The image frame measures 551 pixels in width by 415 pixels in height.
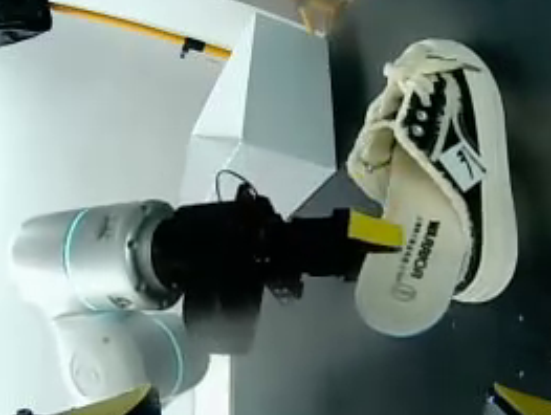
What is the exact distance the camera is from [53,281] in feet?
1.21

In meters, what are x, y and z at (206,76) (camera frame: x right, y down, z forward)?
(-0.341, -0.631, 2.055)

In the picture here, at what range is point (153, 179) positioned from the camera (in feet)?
5.91

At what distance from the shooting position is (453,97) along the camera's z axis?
1.093 feet

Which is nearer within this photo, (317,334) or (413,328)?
(413,328)

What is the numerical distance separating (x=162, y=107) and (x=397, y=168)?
175.3cm

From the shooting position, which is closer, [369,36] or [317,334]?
[317,334]

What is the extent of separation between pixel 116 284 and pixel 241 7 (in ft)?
7.35

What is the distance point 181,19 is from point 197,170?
1.48 meters

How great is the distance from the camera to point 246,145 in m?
0.56

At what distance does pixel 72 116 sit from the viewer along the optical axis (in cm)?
174.1

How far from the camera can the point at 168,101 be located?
193.8cm

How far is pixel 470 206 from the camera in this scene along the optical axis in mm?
297

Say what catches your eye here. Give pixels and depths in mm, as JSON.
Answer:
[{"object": "shoe", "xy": [445, 193], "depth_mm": 294}]

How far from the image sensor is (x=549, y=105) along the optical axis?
0.29 m

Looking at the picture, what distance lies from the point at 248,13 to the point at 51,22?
1.18 meters

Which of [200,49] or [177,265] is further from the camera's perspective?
[200,49]

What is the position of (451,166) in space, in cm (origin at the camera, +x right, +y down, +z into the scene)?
(12.7, -3.1, 30.4)
